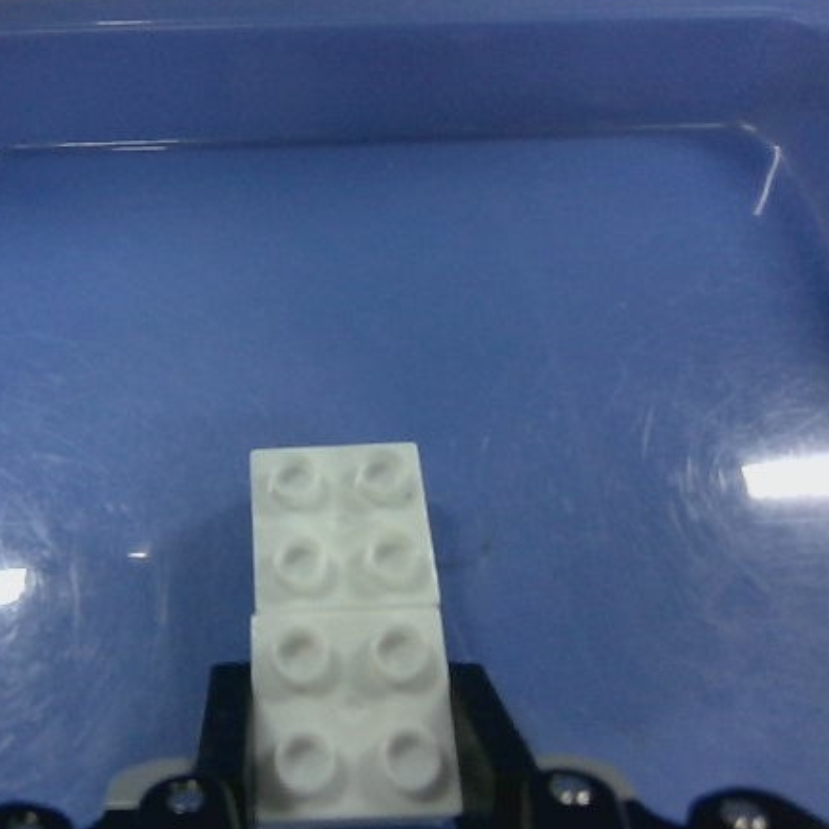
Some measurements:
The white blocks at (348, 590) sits 1.1 inches from the gripper's fingertips.
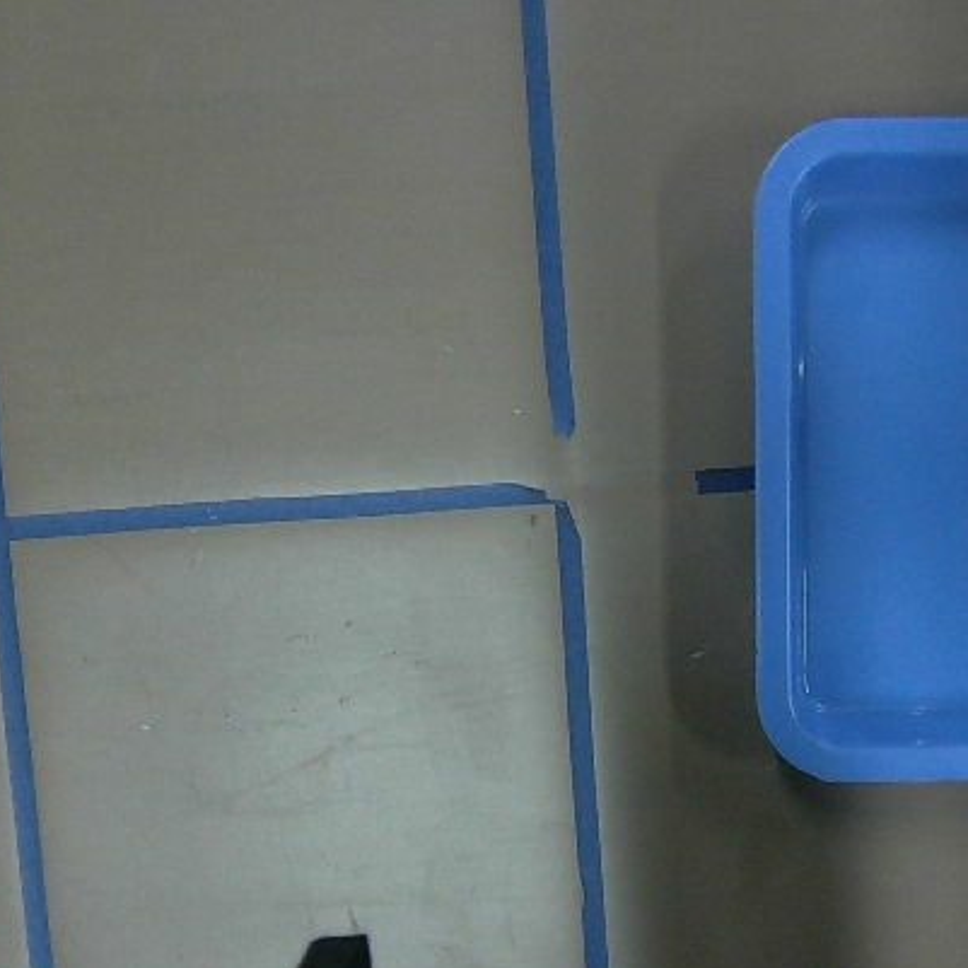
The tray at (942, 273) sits 14.8 inches from the gripper's fingertips.
